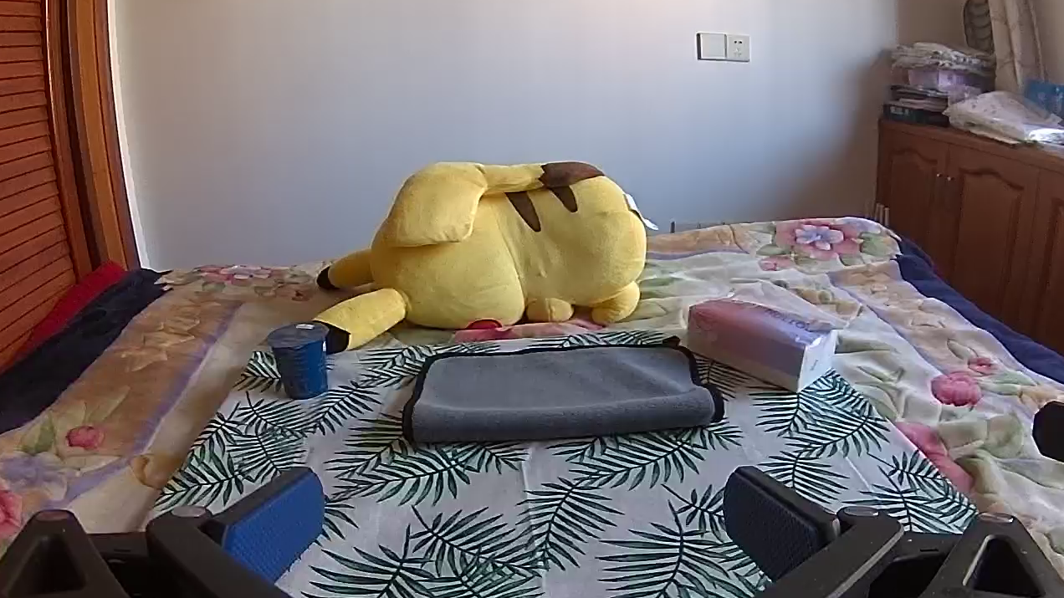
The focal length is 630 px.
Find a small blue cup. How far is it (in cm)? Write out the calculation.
Location: (301, 362)
Opposite edges: (298, 324), (298, 399)
Size in pixels = 399 − 324 = 75 px
True size ≈ 8.1 cm
Depth = focal length × true size / size in pixels = 630 × 8.1 / 75 = 68.0 cm
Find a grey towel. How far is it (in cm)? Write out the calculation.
Location: (562, 396)
Opposite edges: (408, 402), (703, 386)
Size in pixels = √((703 − 408)² + (402 − 386)²) = 295 px
True size ≈ 28.6 cm
Depth = focal length × true size / size in pixels = 630 × 28.6 / 295 = 61.1 cm
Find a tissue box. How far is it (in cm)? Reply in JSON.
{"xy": [761, 341], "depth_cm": 63.3}
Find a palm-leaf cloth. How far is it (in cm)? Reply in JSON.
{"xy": [523, 519], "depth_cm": 45.3}
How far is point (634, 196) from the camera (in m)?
1.887
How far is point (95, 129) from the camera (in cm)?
149.5
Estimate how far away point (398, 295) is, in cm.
81.2
